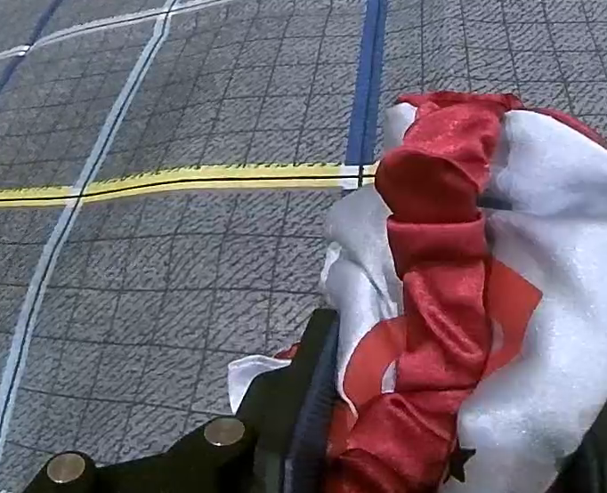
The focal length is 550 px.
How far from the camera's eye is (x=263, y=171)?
0.548ft

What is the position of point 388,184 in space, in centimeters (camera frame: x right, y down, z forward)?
(1.5, -1.1, 9.7)

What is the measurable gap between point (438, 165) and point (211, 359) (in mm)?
78

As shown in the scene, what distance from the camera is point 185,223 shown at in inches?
6.43

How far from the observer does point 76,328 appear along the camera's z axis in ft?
0.503

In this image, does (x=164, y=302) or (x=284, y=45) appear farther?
(x=284, y=45)

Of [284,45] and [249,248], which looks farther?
[284,45]

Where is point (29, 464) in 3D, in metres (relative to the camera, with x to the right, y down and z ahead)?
(-0.080, 0.061, 0.132)

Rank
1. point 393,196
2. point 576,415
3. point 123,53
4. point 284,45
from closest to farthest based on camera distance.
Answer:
point 576,415 → point 393,196 → point 284,45 → point 123,53

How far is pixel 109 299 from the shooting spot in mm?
156

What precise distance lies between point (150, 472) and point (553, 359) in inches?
2.56

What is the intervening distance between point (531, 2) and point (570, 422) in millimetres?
174

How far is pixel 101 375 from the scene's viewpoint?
14.2 cm

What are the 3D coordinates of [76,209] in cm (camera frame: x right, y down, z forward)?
(-8.1, -1.1, 18.2)

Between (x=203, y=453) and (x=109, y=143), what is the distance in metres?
0.149

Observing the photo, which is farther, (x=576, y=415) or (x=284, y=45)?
(x=284, y=45)

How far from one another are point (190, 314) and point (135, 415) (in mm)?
31

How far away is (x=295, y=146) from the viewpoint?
0.170m

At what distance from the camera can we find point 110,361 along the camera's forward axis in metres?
0.144

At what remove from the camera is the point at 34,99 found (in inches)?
9.30

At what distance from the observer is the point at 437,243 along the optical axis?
9.3 cm

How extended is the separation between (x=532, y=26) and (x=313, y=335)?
0.478ft

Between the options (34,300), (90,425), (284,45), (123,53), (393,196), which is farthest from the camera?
(123,53)
